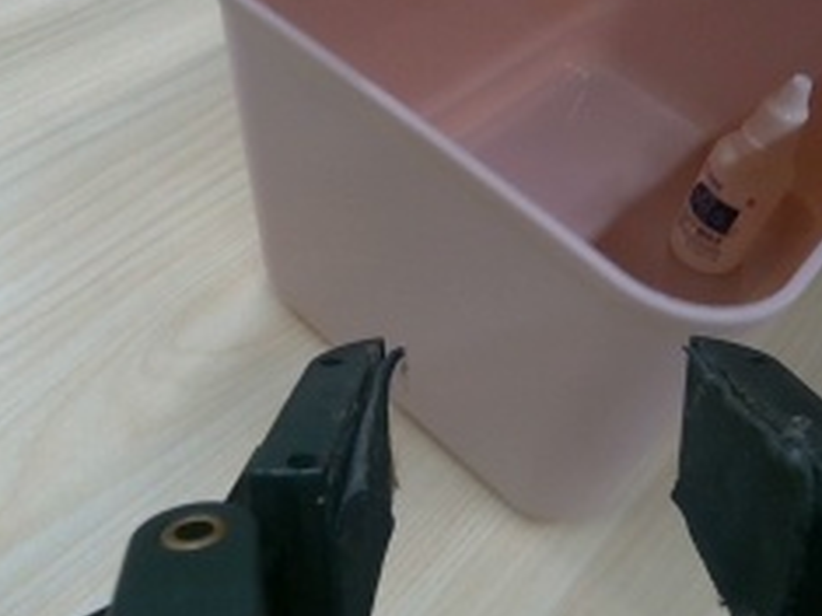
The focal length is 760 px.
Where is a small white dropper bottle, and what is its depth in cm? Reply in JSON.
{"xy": [743, 176], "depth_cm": 27.1}
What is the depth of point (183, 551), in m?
0.065
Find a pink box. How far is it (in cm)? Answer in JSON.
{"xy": [498, 71], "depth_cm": 33.5}
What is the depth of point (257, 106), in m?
0.188
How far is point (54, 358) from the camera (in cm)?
25.0
